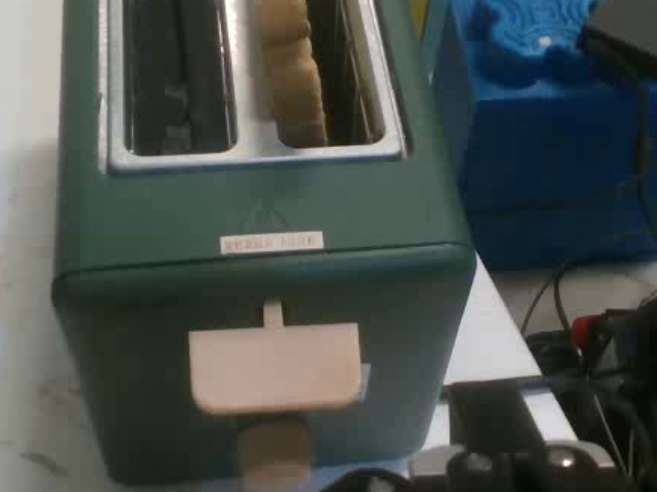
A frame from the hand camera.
Along the camera's viewing axis, pixel (118,491) is 0.39 meters out.
Looking through the camera, pixel (486,417) is about 0.16 meters away.
Measured in 3D, the distance from pixel (486,417) to the toaster located at (141,298) is 0.13 meters.
The z-distance from the camera to pixel (516,364) is 0.44 meters.
The camera is separated from the toaster located at (141,298) by 0.27 meters.
The distance from the camera to pixel (332,40) comes out to 0.38 meters.
The estimated distance from pixel (544,84) to pixel (582,277) is 0.33 meters.
Comparing how far pixel (544,84) and pixel (332,21) are from the camera, the nearer is pixel (332,21).
